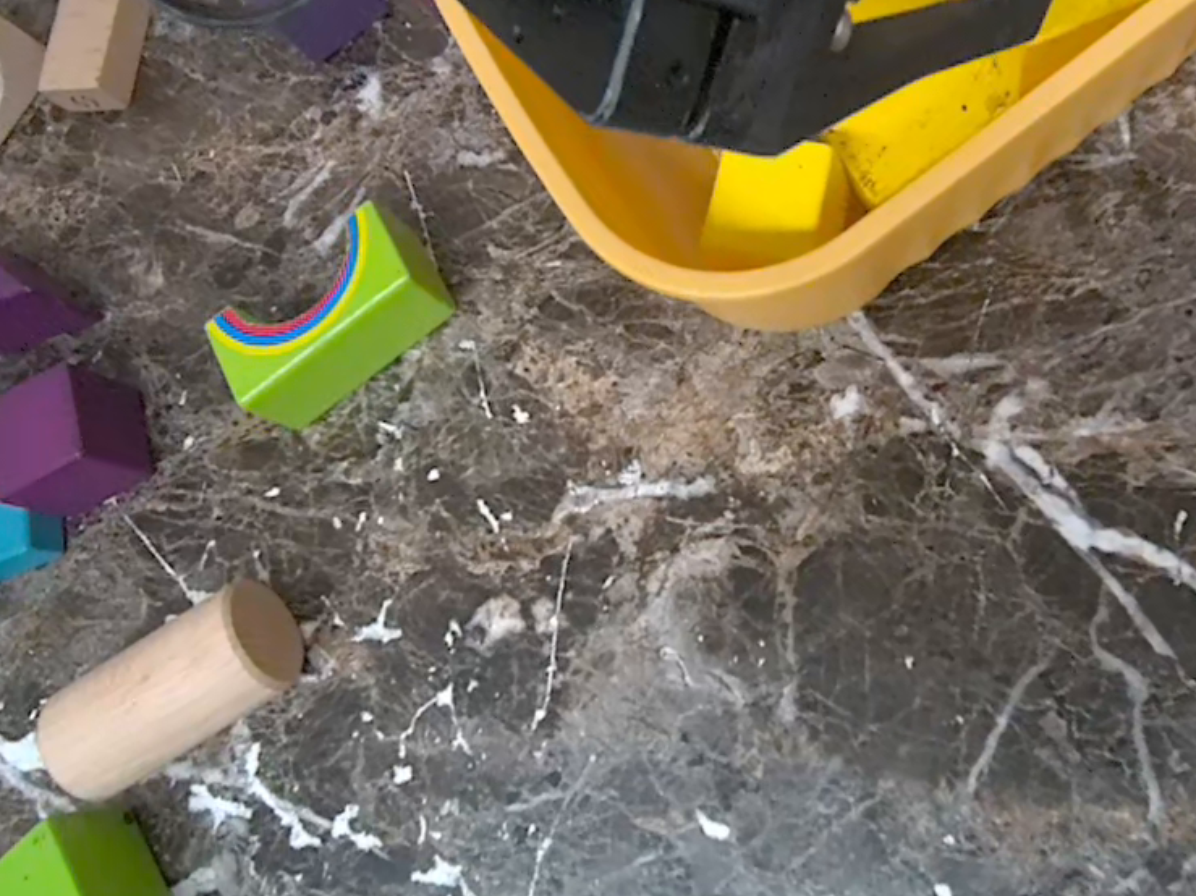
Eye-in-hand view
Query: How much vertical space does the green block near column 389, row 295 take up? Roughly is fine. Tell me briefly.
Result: I'd say 1 in.
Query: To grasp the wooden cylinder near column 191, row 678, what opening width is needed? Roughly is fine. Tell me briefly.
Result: Best guess: 1 in.
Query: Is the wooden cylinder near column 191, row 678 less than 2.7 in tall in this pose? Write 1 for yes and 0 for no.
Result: 1
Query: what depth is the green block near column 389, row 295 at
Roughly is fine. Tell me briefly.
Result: It's roughly 12 in from the lens.
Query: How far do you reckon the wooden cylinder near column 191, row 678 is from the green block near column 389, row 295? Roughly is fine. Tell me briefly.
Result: Straight line: 4 in.
